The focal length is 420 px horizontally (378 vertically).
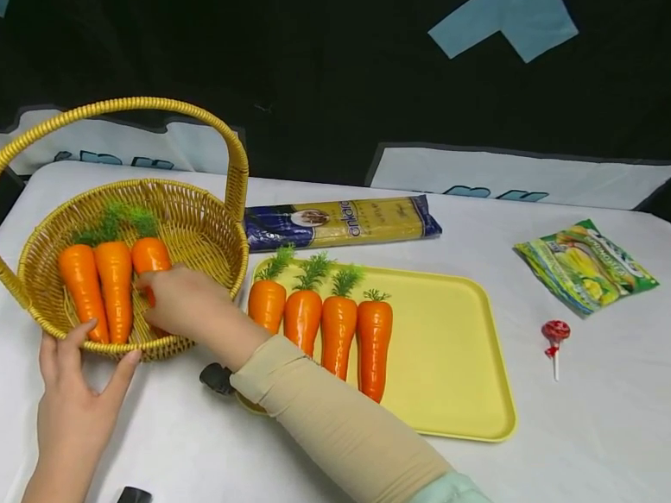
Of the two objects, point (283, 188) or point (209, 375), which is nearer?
point (209, 375)

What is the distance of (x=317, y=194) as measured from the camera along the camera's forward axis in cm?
66.7

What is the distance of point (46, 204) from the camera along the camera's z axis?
54.5cm

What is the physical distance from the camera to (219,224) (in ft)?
1.789

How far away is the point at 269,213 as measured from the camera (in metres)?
0.590

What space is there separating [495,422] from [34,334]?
527 millimetres

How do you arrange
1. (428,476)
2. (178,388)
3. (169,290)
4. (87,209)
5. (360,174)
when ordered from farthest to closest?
1. (360,174)
2. (87,209)
3. (178,388)
4. (169,290)
5. (428,476)

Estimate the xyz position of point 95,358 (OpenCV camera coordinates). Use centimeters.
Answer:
(-27.2, 13.7, 44.6)

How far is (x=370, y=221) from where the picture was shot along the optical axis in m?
0.607

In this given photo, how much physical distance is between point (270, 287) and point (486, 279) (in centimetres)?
30.3

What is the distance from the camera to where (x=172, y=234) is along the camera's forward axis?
557 mm

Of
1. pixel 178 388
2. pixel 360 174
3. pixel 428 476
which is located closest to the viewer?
pixel 428 476

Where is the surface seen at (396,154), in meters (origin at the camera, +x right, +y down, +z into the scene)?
(0.084, -0.155, 0.616)

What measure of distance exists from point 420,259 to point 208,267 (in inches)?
11.71

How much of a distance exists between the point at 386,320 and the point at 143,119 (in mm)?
422

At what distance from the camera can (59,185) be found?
57.2 centimetres

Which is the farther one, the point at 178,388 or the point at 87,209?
the point at 87,209

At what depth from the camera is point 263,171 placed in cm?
63.4

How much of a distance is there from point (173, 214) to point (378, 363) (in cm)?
34.1

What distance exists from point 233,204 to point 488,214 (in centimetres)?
41.1

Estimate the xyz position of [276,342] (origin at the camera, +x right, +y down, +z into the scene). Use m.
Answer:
(-0.052, 0.089, 0.366)

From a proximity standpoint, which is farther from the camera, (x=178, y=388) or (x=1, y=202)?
(x=1, y=202)

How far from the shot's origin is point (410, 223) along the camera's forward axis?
614mm
